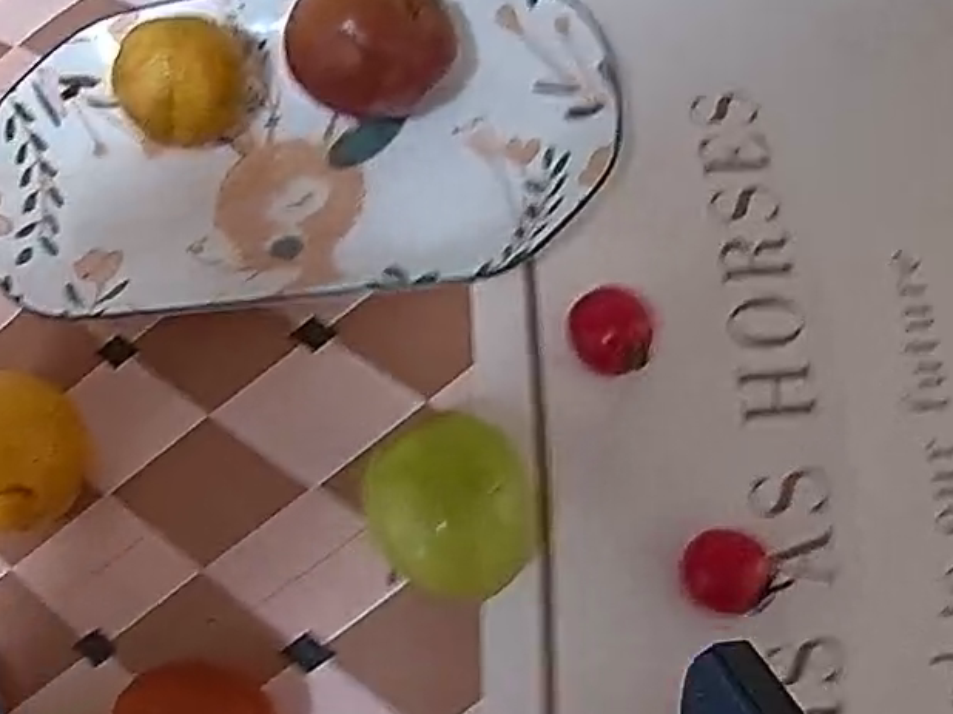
Query: With columns numbered from the right edge, is the column shift that would bring the patterned plate seen at [321, 202] to the centre positive or negative?
Result: Negative
Query: Suppose you trimmed away the right half of the picture. Would most of the patterned plate seen at [321, 202] remain?
Result: Yes
Query: Reading the scene right to left like a line of text, which comes first, the green fruit seen at [449, 495] or the yellow fruit seen at [3, 452]?
Result: The green fruit
Query: Which direction, left or right from the camera's perspective, does the yellow fruit seen at [3, 452] travel if someone pushes it directly away from the green fruit seen at [449, 495]?
Result: Left
